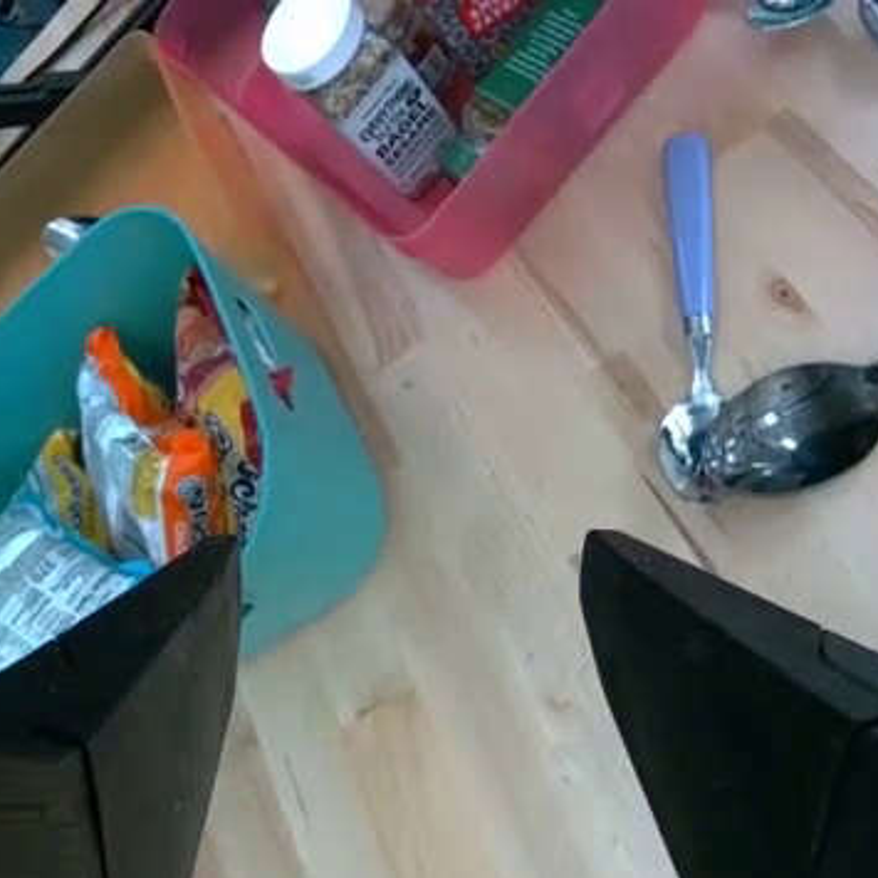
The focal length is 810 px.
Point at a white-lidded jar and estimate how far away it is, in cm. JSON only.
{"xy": [337, 63], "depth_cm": 32.9}
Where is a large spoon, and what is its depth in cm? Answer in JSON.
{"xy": [797, 429], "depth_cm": 28.3}
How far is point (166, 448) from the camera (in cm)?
34.1
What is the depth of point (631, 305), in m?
0.346
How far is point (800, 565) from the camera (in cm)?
29.1
